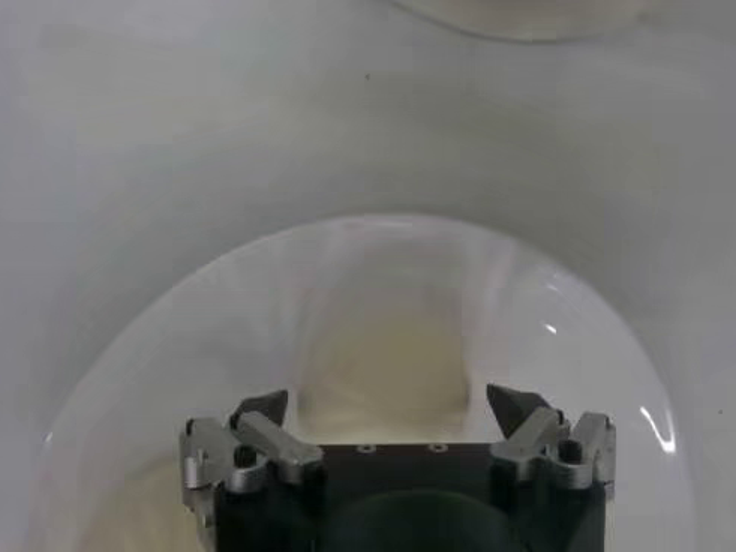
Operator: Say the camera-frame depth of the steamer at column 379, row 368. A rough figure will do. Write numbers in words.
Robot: Twenty-four centimetres.
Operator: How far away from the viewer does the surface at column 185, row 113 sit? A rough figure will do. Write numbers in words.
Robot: Twenty-three centimetres.
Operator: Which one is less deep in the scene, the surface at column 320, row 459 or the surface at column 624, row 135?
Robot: The surface at column 320, row 459.
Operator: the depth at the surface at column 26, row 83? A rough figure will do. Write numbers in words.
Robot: Twenty-one centimetres.
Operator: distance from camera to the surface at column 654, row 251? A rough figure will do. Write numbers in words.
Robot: Twenty-seven centimetres.
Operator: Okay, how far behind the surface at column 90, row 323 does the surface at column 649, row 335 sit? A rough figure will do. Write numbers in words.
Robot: Five centimetres.
